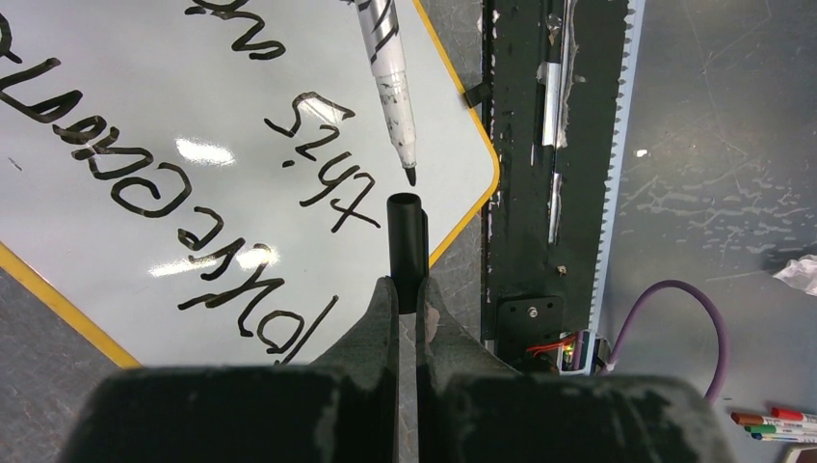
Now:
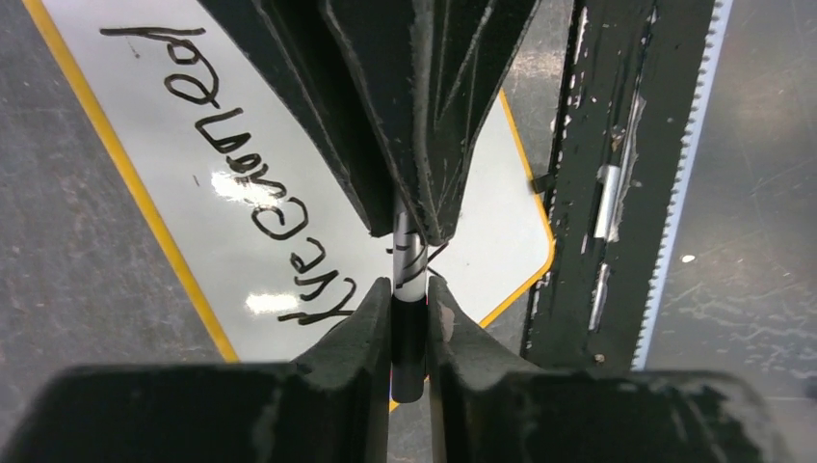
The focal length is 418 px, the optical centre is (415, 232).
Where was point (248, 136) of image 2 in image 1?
[77, 95]
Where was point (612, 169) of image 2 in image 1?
[552, 66]
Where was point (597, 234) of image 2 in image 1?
[545, 142]
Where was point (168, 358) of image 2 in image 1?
hidden
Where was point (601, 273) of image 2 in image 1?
[554, 183]
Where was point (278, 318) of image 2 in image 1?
[179, 307]
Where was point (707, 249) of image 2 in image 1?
[660, 140]
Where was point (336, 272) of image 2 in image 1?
[242, 240]
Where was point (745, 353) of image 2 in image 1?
[703, 239]
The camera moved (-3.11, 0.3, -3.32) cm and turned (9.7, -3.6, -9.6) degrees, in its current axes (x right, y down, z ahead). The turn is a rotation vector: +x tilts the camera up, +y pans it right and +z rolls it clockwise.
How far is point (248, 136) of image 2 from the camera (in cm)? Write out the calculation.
Same point in image 1: (77, 95)
Lens distortion: small
Without the rotation = (77, 95) rotated by (-9.7, 3.6, 9.6) degrees = (152, 127)
Disparity in x = 152 - 248 = -96 px
Pixels from centre = 152 - 415 = -263 px
Depth = (focal length · move right - pixels from centre · move ahead) / disparity = (418 · (-3.11) - (-263) · (-3.32)) / (-96) = (-1299.98 - 873.16) / (-96) = -2173.14 / (-96) = 22.6 cm
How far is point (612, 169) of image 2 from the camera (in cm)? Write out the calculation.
Same point in image 1: (552, 66)
Lens distortion: small
Without the rotation = (552, 66) rotated by (-9.7, 3.6, 9.6) degrees = (594, 166)
Disparity in x = 594 - 612 = -18 px
Pixels from centre = 594 - 415 = 179 px
Depth = (focal length · move right - pixels from centre · move ahead) / disparity = (418 · (-3.11) - 179 · (-3.32)) / (-18) = (-1299.98 - (-594.28)) / (-18) = -705.7 / (-18) = 39.2 cm
